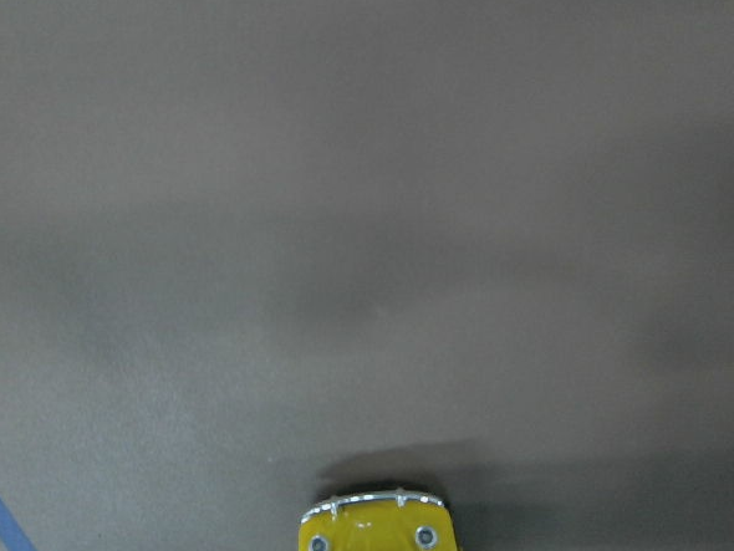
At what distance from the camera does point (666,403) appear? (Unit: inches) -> About 6.4 inches
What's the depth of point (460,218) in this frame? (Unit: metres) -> About 0.135 metres
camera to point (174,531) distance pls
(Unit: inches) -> About 7.7 inches
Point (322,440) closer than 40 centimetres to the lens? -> Yes
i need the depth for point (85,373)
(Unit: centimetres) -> About 15.9 centimetres
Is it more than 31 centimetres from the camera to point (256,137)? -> No
